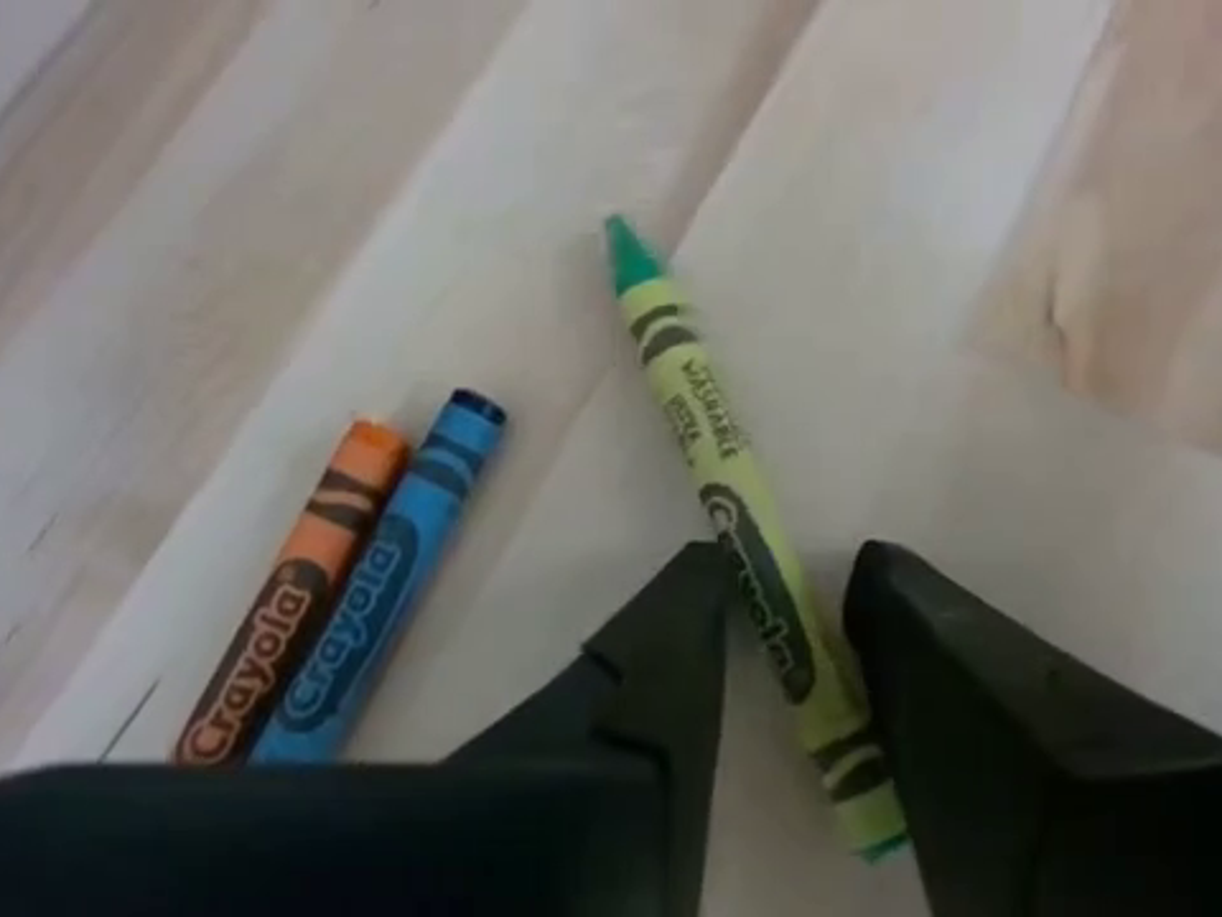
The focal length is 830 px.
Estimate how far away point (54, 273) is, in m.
0.10
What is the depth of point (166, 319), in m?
0.10
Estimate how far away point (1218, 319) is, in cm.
8.5
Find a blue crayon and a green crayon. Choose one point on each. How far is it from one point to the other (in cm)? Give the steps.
Blue crayon: at (378, 604), depth ≈ 7.8 cm
Green crayon: at (744, 526), depth ≈ 7.7 cm
Gap in the image plane ≈ 3.5 cm
Depth gap = 7.8 − 7.7 = 0.1 cm
Distance = √(gap in the image plane² + depth gap²) = √(3.5² + 0.1²) = 3.5 cm
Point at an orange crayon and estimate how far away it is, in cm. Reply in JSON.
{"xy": [296, 599], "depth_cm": 8.0}
